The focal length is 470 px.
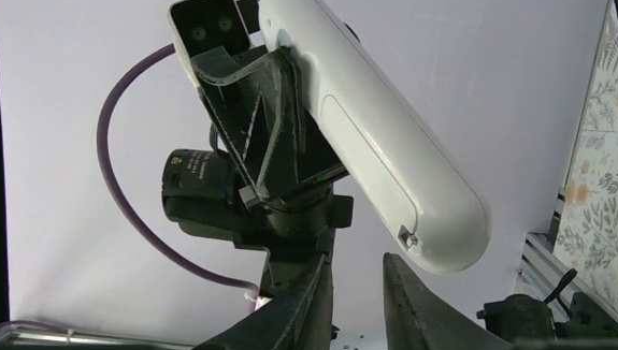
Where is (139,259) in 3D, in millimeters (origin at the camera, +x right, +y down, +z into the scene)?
(-302, 153, 862)

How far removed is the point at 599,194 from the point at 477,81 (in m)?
0.265

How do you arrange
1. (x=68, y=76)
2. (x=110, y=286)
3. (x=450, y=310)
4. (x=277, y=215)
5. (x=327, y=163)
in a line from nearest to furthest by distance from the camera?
(x=450, y=310)
(x=327, y=163)
(x=277, y=215)
(x=68, y=76)
(x=110, y=286)

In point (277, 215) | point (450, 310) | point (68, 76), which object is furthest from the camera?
point (68, 76)

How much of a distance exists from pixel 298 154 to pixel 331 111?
54 millimetres

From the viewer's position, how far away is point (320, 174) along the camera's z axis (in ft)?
0.825

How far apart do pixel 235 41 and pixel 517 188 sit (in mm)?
607

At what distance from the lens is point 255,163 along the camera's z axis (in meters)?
0.242

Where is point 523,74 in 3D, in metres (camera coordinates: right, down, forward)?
(0.345, -0.162, 0.722)

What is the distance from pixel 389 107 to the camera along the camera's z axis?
157 mm

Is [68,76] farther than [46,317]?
No

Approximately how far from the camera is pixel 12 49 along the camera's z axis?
2.652 ft

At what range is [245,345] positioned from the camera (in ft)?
0.249

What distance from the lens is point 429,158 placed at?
14.7 cm

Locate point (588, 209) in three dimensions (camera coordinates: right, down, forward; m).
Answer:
(0.374, 0.046, 0.582)

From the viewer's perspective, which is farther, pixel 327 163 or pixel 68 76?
pixel 68 76

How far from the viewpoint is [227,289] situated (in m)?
0.857

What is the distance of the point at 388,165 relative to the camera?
0.150 metres

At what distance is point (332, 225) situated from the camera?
0.368m

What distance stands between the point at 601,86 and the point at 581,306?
0.296 metres

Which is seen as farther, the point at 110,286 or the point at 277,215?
the point at 110,286

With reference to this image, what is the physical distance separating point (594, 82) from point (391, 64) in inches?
11.69

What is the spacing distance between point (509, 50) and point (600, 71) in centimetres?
15.0
